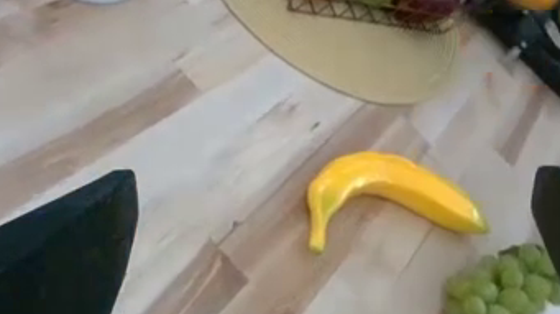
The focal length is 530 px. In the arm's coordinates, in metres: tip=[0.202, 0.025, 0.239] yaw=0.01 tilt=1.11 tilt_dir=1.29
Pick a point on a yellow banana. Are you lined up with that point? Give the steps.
Yellow banana: pixel (378, 175)
Going straight down, the gripper lands: below the image
Gap right in the image ≈ 0.198 m
Gap up in the image ≈ 0.177 m
Image right, in the arm's axes = (cos(yaw), sin(yaw)) = (cos(0.01), sin(0.01)) = (1.000, 0.010)
Image up, in the arm's axes = (-sin(yaw), cos(yaw)) = (-0.010, 1.000)
Move = gap right · image right + gap up · image up = 0.198 · (1.000, 0.010) + 0.177 · (-0.010, 1.000) = (0.196, 0.179) m
Goal = tip + move = (0.202, 0.025) + (0.196, 0.179) = (0.398, 0.204) m
Length of the move = √(0.196² + 0.179²) = 0.265 m
Lined up (within 0.02 m)? 0.265 ≥ 0.02, so no
